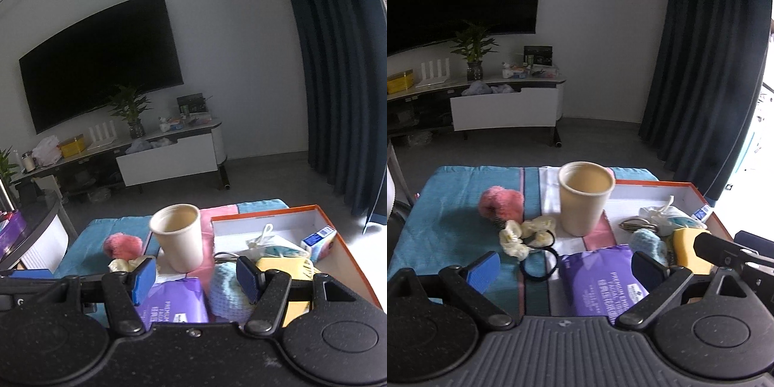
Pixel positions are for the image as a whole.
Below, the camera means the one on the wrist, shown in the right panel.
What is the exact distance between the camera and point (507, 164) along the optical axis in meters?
1.229

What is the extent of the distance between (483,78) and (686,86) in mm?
1227

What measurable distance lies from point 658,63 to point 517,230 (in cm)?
158.0

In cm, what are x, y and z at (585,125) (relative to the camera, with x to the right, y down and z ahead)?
(4.5, -53.8, 171.4)

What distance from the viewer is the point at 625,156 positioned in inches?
57.67

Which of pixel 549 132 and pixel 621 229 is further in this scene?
pixel 549 132

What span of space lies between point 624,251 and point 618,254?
1.1cm

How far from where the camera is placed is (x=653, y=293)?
74 millimetres

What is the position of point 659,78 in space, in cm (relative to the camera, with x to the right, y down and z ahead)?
(57.4, -81.6, 135.8)

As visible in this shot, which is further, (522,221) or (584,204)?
(522,221)

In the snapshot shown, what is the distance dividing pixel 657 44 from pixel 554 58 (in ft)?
2.638

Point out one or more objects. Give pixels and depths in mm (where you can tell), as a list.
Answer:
- white face mask (665, 212): 364 mm
- blue cloth (457, 208): 390 mm
- TV stand (504, 101): 1071 mm
- dark curtain (704, 89): 984 mm
- black hair tie (538, 264)
- purple wipes pack (596, 282): 234 mm

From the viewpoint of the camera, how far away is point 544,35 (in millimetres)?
1214

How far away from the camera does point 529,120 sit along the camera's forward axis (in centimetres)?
118.7

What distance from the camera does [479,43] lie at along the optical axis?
996 millimetres

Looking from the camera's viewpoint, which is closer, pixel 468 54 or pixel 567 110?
pixel 468 54

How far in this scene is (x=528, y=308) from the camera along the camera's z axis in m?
0.264

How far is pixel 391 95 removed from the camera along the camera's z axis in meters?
0.962
